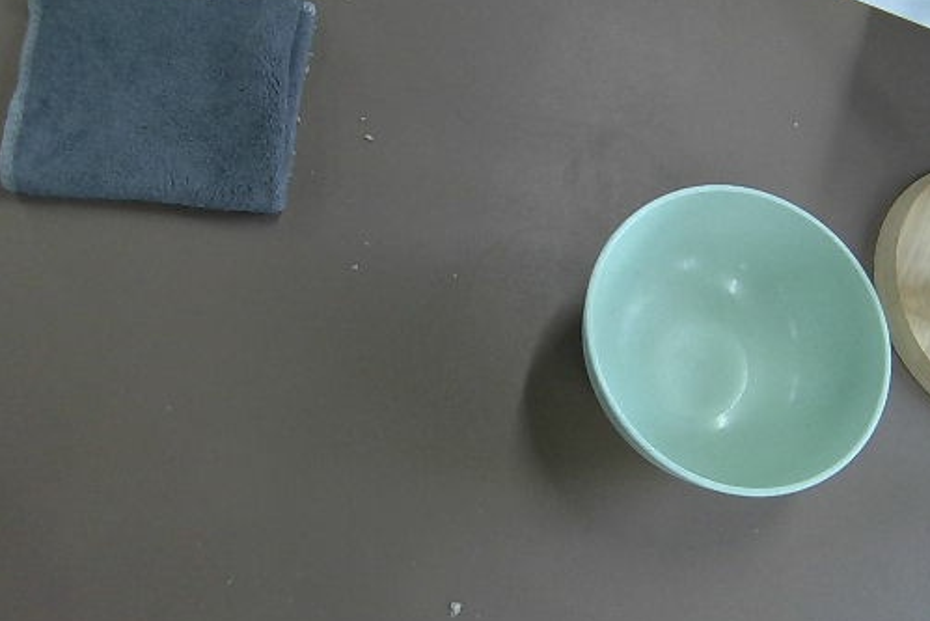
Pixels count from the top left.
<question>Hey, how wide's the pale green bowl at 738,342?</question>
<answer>13.4 centimetres</answer>
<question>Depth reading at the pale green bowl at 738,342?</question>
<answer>40.6 centimetres</answer>
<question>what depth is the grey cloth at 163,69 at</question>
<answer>40.4 centimetres</answer>
